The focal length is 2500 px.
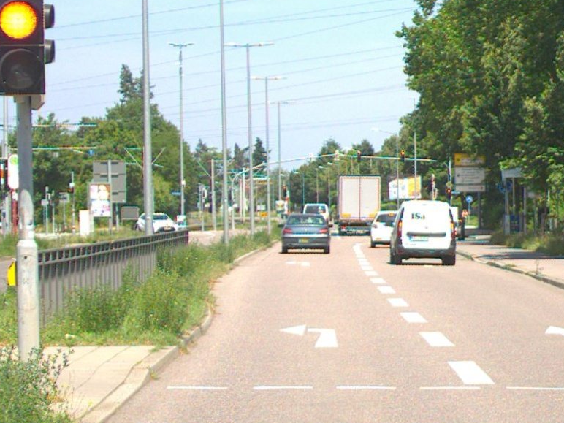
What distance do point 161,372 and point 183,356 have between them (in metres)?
2.09

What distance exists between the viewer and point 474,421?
1772 cm

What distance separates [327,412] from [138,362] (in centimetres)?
423

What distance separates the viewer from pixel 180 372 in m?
22.5

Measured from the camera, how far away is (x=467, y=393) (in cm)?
2020

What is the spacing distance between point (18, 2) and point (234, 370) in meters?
5.51

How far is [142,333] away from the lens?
26.1 m

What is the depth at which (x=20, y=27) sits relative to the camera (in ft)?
61.0

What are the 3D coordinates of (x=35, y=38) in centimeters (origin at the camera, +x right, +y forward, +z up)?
(-181, 1861, 127)

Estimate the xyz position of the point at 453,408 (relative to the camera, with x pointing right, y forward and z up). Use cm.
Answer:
(128, 1874, -147)

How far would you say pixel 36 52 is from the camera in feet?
60.9

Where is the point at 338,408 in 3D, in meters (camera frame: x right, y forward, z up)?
(0.42, 18.67, -1.46)

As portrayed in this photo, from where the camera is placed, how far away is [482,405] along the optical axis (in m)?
19.2

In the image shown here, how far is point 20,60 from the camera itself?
61.0 feet

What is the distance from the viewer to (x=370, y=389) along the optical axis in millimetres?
20705
